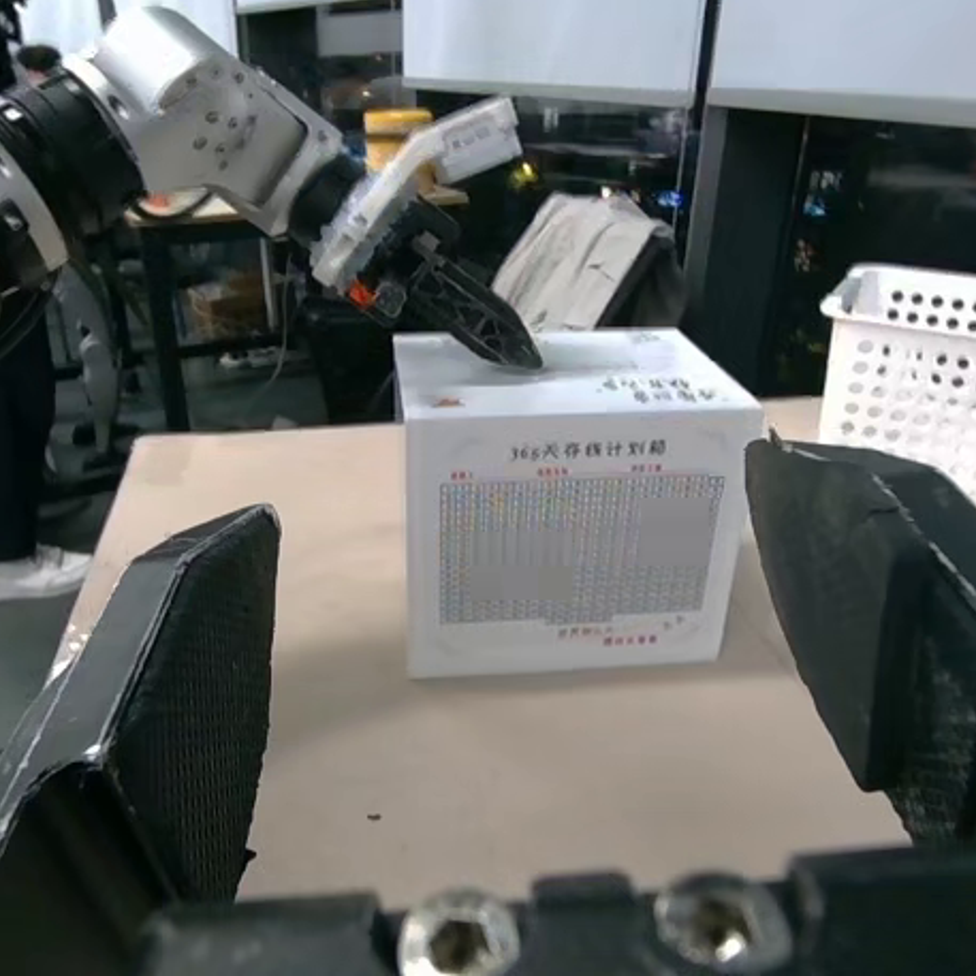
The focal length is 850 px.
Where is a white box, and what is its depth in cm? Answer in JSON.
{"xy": [575, 490], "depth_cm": 40.6}
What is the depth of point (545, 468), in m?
0.403
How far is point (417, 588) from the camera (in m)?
0.422
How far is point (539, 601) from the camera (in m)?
0.425
